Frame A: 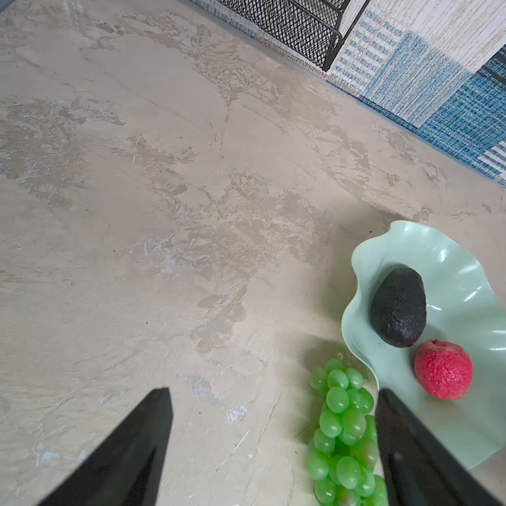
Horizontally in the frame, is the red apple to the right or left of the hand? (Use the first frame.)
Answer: Right.
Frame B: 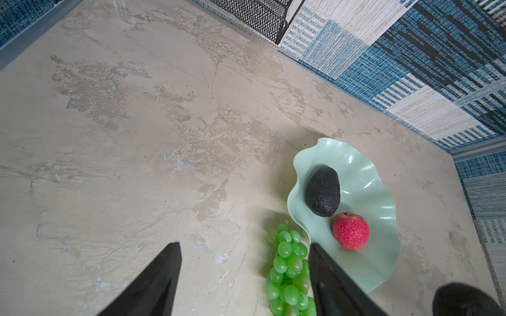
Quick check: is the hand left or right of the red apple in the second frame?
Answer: Left.
